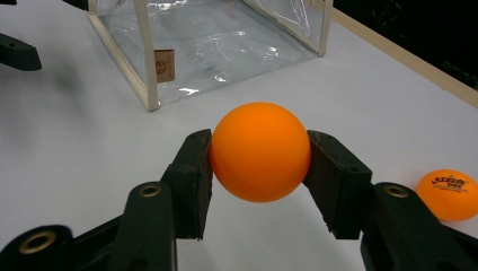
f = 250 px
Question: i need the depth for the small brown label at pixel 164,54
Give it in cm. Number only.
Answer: 20.7

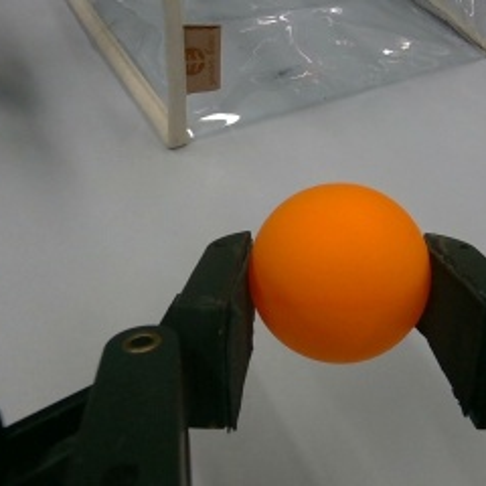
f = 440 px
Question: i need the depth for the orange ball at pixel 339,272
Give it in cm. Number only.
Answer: 7.1

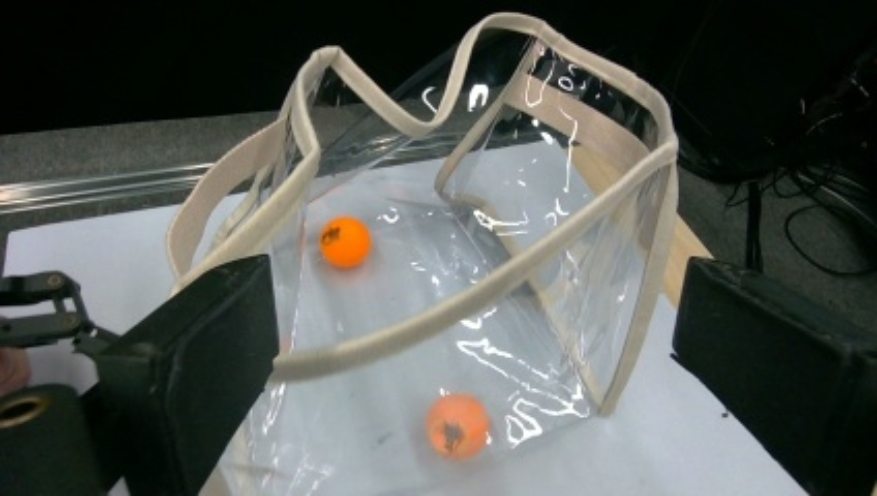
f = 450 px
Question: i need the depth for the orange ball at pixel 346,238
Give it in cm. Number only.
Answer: 35.0

